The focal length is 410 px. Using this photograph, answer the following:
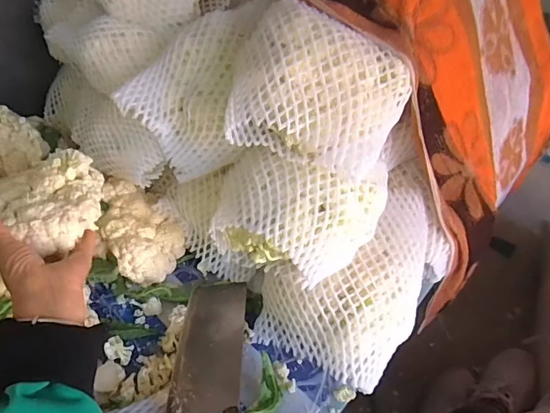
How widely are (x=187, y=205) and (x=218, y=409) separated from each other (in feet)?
0.928

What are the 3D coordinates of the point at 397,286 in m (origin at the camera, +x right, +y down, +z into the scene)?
(0.148, 0.097, 0.508)

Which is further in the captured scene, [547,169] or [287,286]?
[547,169]

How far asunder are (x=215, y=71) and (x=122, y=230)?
243 millimetres

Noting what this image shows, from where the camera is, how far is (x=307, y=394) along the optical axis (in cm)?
50.7

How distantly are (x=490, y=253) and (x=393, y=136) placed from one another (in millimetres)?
835

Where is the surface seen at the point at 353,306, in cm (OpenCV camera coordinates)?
(9.1, 11.7, 48.7)

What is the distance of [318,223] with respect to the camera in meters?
0.461

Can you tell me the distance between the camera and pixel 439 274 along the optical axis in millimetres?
612

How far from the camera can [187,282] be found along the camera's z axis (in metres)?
0.618

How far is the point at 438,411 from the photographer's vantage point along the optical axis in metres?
0.808

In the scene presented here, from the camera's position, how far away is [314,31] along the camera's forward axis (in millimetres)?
455

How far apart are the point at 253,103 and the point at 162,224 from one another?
0.254m

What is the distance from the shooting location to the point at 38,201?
426mm

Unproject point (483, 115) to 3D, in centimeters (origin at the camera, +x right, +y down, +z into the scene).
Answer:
(31.6, -13.7, 64.8)

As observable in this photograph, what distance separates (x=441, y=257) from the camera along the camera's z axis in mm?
598

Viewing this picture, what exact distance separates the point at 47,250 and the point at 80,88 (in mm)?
389

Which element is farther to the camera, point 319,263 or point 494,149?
point 494,149

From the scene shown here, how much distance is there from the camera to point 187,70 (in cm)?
52.6

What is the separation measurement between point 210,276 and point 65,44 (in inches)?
16.47

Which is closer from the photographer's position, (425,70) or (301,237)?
(301,237)

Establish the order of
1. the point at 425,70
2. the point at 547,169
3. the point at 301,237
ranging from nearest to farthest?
1. the point at 301,237
2. the point at 425,70
3. the point at 547,169

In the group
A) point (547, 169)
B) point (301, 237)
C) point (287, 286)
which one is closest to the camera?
point (301, 237)
